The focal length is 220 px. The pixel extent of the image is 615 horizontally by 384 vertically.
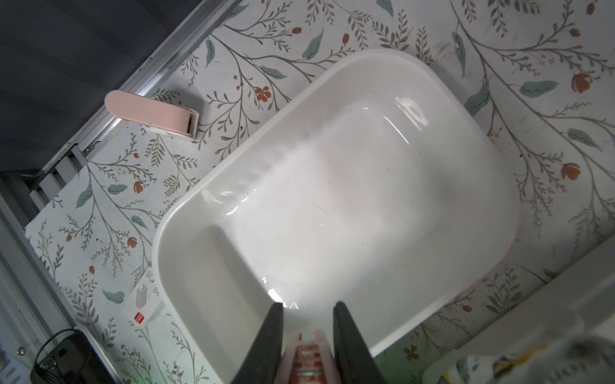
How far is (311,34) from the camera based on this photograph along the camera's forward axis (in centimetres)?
21.7

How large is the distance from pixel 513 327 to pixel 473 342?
0.109ft

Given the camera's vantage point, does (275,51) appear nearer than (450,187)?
No

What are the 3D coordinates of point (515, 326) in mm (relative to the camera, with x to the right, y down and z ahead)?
(172, 104, 177)

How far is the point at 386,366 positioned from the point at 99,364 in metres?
0.303

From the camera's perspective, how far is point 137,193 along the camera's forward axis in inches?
9.35

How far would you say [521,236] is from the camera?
19.3 cm

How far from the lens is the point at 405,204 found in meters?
0.201

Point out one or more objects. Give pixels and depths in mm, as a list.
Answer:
- loose pink clothespin (151,114): 192 mm

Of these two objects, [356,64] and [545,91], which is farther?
[545,91]

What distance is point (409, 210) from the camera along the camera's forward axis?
200 mm

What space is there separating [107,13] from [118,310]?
11.91 inches

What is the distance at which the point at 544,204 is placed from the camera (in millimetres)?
192

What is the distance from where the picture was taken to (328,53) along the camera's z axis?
0.704 ft

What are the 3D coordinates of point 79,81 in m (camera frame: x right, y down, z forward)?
(-0.273, -0.124, 0.259)

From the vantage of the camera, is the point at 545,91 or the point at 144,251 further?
the point at 144,251

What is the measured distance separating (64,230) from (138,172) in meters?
0.115

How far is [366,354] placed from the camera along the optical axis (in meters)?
0.067
